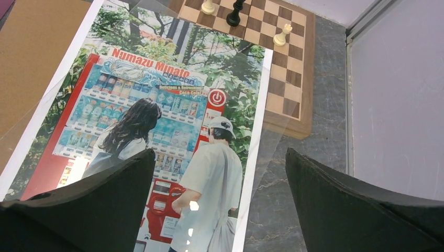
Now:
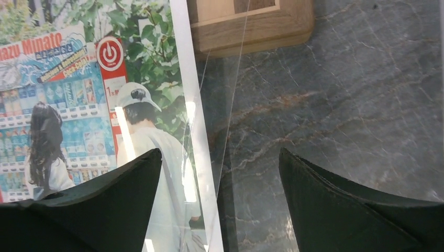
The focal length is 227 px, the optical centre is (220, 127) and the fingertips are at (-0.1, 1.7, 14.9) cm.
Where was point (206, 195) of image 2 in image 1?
[245, 195]
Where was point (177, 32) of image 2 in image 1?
[258, 107]
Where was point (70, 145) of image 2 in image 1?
[158, 133]
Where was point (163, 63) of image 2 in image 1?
[245, 116]
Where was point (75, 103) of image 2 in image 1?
[178, 111]
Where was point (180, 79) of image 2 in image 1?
[252, 128]
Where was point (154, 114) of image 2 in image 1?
[230, 139]
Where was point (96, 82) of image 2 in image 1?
[201, 106]
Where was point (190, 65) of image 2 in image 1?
[260, 124]
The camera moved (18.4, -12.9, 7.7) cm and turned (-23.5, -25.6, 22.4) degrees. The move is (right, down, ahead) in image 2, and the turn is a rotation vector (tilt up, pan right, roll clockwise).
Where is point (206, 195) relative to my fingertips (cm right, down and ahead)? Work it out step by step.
Match in image 1: (245, 195)
Lens distortion: small
With the camera's turn undone = (245, 195) rotated by (23.5, 25.6, -22.4) degrees = (367, 65)
Shift in x = 367 - 206 = 161 px
Pixels from centre = 367 - 220 = 147 px
Depth = (focal length * move right - pixels from centre * move ahead) / shift = (227 * 18.4 - 147 * 7.7) / 161 = (4176.8 - 1131.9) / 161 = 3044.9 / 161 = 18.9 cm
Right of the camera = (x - centre x) * depth / focal length = (206 - 220) * 18.9 / 227 = -1.2 cm
Down from the camera = (y - centre y) * depth / focal length = (195 - 127) * 18.9 / 227 = 5.7 cm
Offset = (right, down, depth) - fingertips = (-1.2, 5.7, 18.9) - (-0.1, 1.7, 14.9) = (-1.1, 4.0, 4.0) cm
Would the fingertips close on that exact spot? no
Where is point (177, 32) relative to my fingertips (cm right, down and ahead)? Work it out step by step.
Match in image 1: (258, 107)
Lens distortion: small
With the camera's turn undone = (258, 107) rotated by (23.5, 25.6, -22.4) degrees = (357, -56)
Shift in x = 357 - 177 = 180 px
Pixels from centre = 357 - 220 = 137 px
Depth = (focal length * move right - pixels from centre * move ahead) / shift = (227 * 18.4 - 137 * 7.7) / 180 = (4176.8 - 1054.9) / 180 = 3121.9 / 180 = 17.3 cm
Right of the camera = (x - centre x) * depth / focal length = (177 - 220) * 17.3 / 227 = -3.3 cm
Down from the camera = (y - centre y) * depth / focal length = (32 - 127) * 17.3 / 227 = -7.2 cm
Offset = (right, down, depth) - fingertips = (-3.3, -7.2, 17.3) - (-0.1, 1.7, 14.9) = (-3.2, -8.9, 2.4) cm
Would the fingertips close on that exact spot? no
